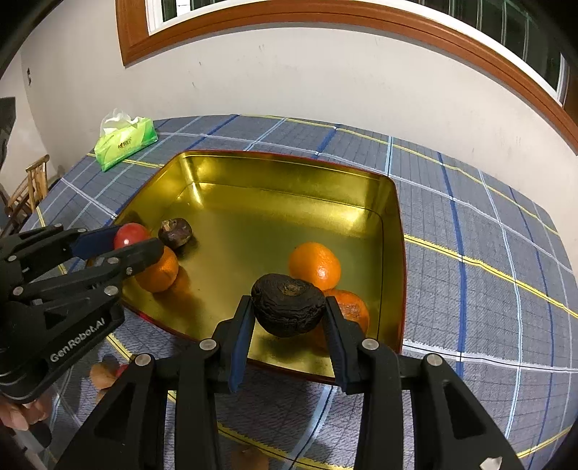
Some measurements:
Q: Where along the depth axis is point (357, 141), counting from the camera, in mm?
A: 330mm
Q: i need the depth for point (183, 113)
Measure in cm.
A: 57.8cm
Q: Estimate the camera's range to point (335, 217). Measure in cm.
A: 22.0cm
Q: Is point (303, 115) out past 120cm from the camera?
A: no
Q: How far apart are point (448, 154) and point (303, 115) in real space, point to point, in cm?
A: 38.4cm
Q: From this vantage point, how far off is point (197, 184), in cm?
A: 25.4cm
